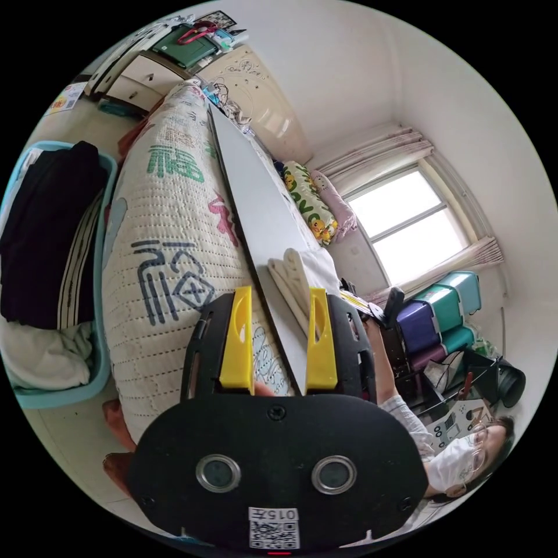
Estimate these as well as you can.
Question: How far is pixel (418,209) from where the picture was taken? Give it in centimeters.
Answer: Approximately 199.2 cm.

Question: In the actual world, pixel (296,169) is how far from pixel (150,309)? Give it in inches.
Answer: Approximately 91.9 in.

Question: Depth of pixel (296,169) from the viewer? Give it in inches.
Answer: Approximately 72.5 in.

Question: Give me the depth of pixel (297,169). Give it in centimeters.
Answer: Approximately 184.7 cm.

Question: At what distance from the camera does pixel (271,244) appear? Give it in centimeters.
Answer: Approximately 35.9 cm.

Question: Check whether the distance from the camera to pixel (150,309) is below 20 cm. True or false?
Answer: True.

